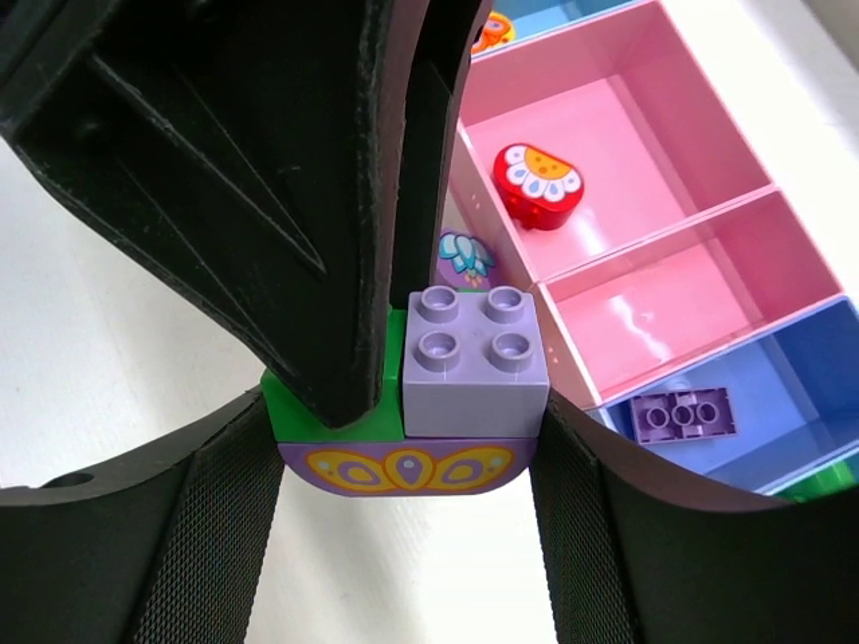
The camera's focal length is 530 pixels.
**Quick one: left or right to back the gripper off from the green brick at column 297, row 425?**
right

**How should the lilac brick at column 475, row 374 be displaced, using the camera's left/right, up/down and forward/back directions, so that it sits where the green brick at column 297, row 425 is?**
left: 4.1 centimeters, down: 1.3 centimeters, forward: 1.0 centimeters

